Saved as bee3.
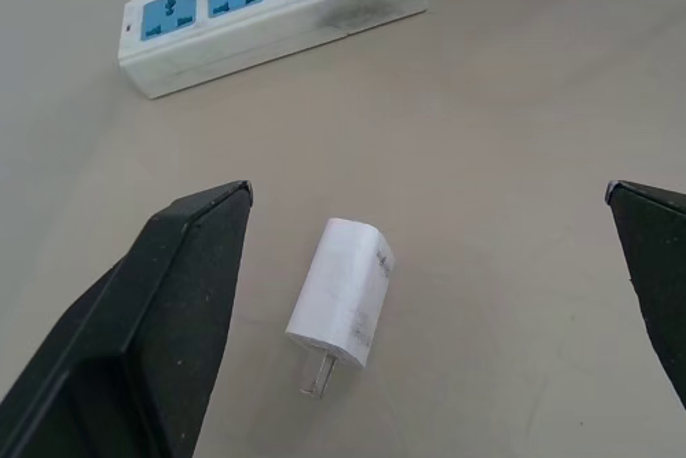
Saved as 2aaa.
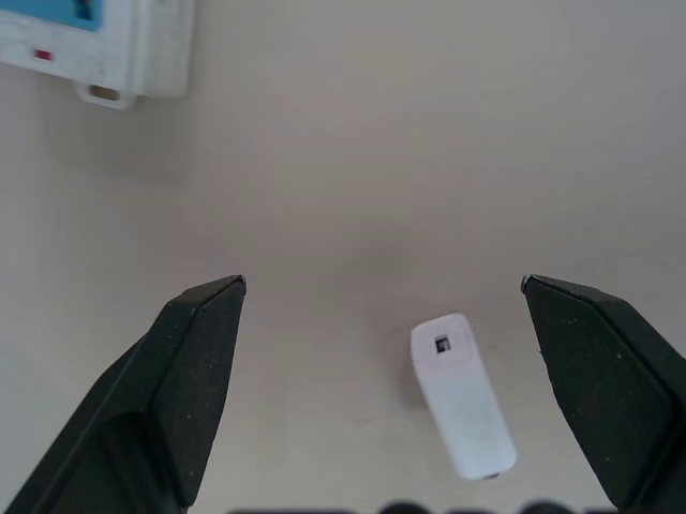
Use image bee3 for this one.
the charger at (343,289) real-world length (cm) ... 7
